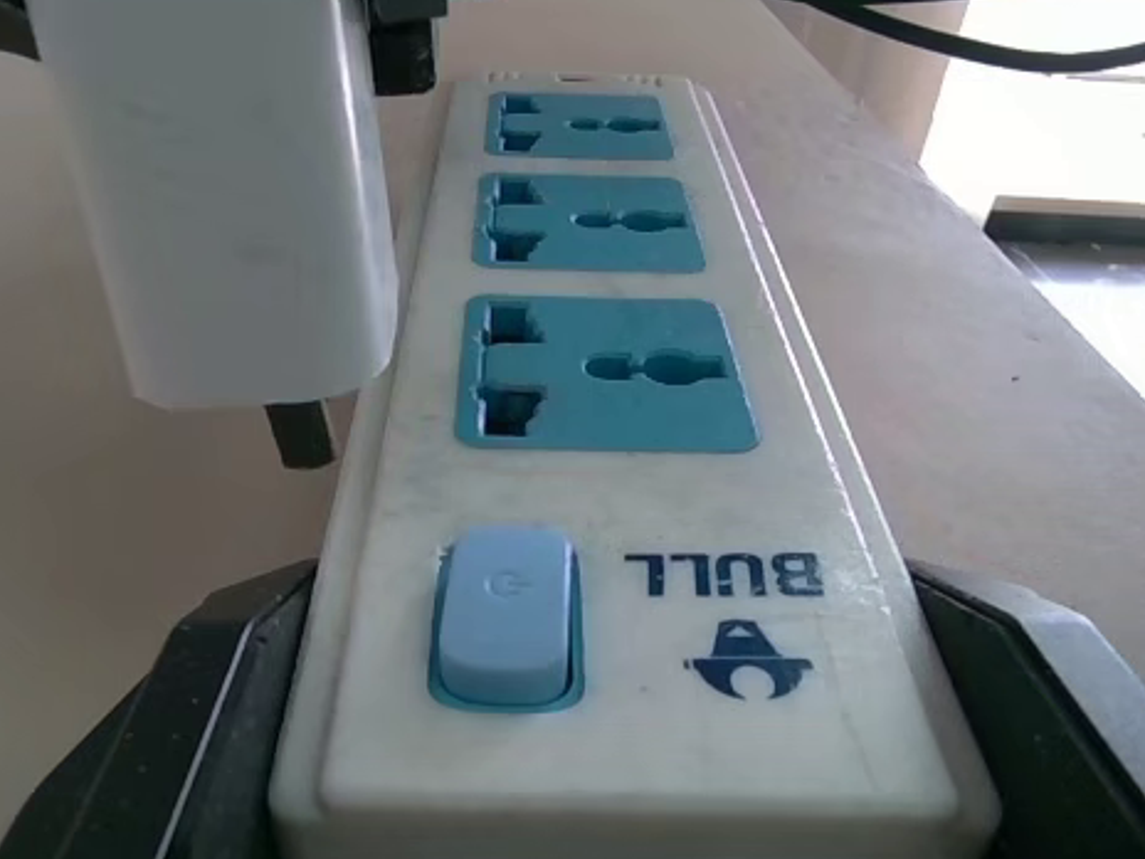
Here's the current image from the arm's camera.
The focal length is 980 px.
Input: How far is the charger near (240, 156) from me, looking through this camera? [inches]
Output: 3.0 inches
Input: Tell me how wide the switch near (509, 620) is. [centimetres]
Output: 1.2 centimetres
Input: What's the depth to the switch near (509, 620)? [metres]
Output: 0.081 metres
